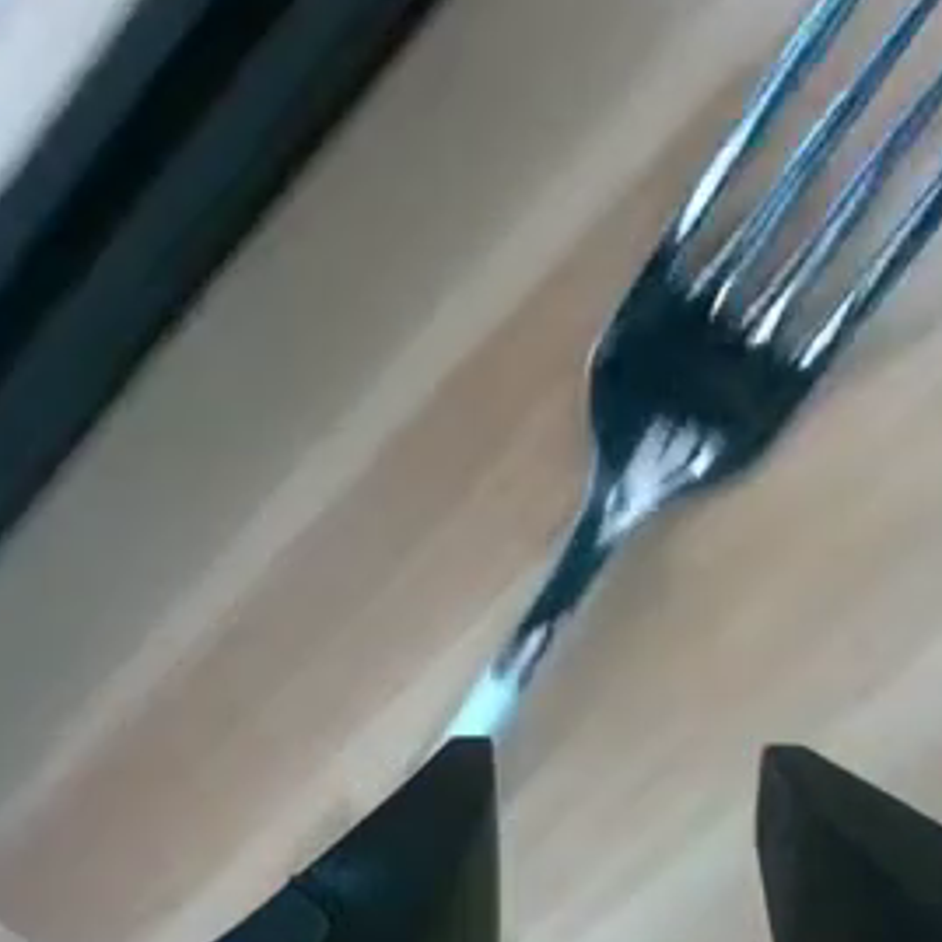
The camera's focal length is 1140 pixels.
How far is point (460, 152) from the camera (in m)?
0.14
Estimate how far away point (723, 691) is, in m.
0.15
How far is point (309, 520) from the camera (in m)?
0.15
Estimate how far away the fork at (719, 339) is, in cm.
14.0
